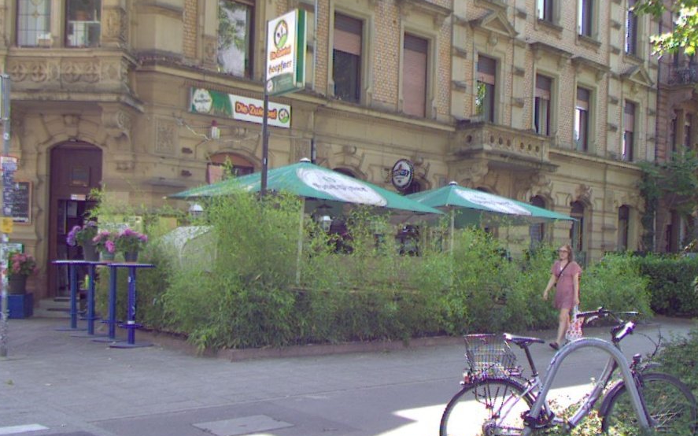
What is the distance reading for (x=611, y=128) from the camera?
28098 mm

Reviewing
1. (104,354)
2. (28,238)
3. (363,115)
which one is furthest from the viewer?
(363,115)

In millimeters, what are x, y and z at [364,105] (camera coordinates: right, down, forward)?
(391, -2678, 19771)

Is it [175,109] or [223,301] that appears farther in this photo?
[175,109]

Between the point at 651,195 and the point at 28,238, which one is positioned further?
the point at 651,195

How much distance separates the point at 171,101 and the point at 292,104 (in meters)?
3.16

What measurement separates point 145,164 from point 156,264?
4.04m

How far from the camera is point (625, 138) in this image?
30.0 metres

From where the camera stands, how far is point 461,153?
21909mm

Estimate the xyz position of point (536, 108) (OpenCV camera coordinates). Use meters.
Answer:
(5.92, -3.32, 25.17)

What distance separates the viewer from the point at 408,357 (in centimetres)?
1102

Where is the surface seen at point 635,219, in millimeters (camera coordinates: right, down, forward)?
(10709, 63, 29609)

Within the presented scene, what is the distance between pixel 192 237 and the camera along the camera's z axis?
12.4 m

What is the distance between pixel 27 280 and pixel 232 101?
565 cm

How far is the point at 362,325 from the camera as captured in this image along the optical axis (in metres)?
12.1

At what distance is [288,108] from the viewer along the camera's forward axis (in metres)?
18.1

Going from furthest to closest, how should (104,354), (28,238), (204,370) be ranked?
(28,238) → (104,354) → (204,370)

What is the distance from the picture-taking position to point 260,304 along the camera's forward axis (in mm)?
10936

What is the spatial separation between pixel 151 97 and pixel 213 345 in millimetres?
7027

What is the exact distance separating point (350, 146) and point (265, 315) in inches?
370

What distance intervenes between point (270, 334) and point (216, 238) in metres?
1.62

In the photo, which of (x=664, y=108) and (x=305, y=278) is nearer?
(x=305, y=278)

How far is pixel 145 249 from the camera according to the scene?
1257 cm
